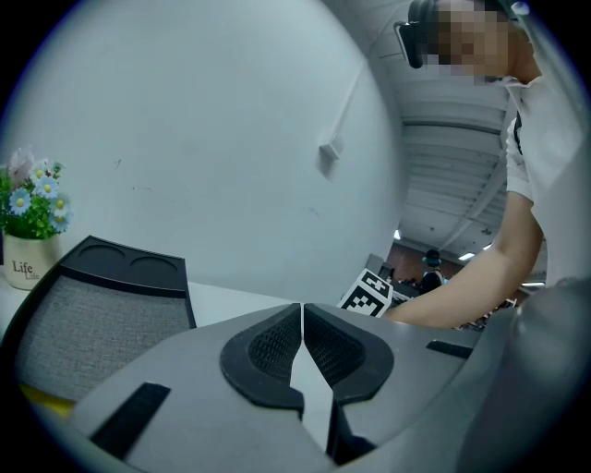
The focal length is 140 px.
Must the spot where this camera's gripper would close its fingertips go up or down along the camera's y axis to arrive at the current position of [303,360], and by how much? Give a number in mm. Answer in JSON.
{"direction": "down", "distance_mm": 188}

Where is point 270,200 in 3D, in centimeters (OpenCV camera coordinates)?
(-8.8, -10.8, 41.1)

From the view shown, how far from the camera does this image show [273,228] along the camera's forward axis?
0.45 metres

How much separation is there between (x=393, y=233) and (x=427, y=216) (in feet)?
6.70

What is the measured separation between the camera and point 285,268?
1.758ft

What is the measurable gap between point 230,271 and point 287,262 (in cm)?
21.9

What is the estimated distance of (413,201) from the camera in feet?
8.44

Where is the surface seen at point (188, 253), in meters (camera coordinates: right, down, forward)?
(-0.275, 0.045, 0.295)

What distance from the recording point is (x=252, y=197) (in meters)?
0.37

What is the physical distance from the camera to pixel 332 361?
6.4 cm

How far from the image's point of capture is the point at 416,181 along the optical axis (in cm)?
198.6

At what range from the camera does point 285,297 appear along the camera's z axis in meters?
0.58

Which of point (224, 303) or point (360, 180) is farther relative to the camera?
point (360, 180)

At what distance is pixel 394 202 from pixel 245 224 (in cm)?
168.9

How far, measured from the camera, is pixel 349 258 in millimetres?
926

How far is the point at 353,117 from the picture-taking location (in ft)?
1.81

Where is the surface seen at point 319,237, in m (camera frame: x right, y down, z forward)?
(0.095, 0.011, 0.629)

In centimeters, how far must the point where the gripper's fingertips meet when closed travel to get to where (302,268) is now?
50.4

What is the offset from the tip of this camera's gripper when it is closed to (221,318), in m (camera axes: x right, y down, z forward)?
(-0.167, 0.116, 0.130)

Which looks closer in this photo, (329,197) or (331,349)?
(331,349)

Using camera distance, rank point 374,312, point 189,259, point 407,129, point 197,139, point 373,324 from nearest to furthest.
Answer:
point 373,324 < point 374,312 < point 197,139 < point 189,259 < point 407,129

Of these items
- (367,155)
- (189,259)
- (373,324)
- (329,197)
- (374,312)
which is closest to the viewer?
(373,324)

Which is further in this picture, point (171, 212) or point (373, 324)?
point (171, 212)

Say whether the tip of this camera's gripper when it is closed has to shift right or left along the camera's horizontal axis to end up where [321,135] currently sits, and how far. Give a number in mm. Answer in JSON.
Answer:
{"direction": "right", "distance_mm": 79}

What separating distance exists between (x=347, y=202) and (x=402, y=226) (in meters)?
4.68

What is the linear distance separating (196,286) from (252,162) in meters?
0.35

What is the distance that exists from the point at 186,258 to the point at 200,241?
57 mm
